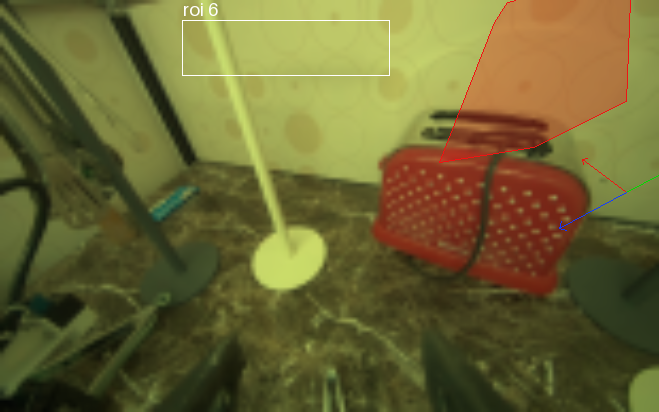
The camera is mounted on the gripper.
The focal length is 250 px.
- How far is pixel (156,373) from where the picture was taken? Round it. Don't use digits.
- thirteen inches
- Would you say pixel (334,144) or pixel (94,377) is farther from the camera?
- pixel (334,144)
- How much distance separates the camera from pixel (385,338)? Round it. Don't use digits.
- thirteen inches
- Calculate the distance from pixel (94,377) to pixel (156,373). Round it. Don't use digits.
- four inches
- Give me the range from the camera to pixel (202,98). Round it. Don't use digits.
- twenty-seven inches
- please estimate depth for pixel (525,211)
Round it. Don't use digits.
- twelve inches
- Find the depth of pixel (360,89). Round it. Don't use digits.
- twenty inches
